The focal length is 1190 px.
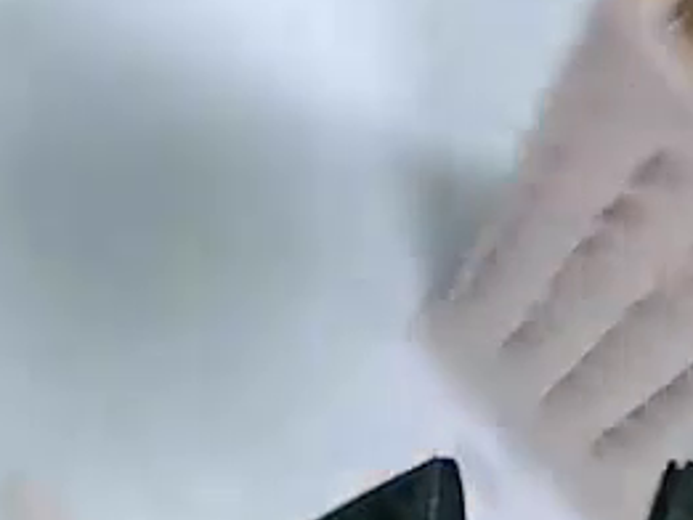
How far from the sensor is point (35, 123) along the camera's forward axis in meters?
0.33

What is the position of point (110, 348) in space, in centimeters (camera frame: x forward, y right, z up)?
(30.6, -5.7, -2.2)

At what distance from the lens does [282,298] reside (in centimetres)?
31.8

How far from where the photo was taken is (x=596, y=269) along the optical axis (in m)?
0.23

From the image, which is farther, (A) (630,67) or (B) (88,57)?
(B) (88,57)

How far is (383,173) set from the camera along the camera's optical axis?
1.109 feet

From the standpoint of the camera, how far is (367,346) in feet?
1.03

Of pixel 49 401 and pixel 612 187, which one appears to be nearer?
pixel 612 187

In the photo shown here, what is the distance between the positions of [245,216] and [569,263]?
0.12 metres

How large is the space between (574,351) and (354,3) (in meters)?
0.15

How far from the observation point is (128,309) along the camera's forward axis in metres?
0.31

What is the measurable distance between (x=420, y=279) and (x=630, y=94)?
141 millimetres

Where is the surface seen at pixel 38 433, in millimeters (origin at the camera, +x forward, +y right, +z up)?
(295, -72, -41)

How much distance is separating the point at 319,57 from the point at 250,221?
5.7 cm

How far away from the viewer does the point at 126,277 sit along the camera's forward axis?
0.32 meters

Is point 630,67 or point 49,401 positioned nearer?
point 630,67

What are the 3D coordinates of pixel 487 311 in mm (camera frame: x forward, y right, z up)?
(277, 32, -12)

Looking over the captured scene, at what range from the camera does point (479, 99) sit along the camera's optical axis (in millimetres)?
353

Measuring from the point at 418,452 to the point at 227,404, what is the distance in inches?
1.93

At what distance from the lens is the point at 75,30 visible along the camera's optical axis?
345 millimetres

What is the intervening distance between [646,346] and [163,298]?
135 millimetres
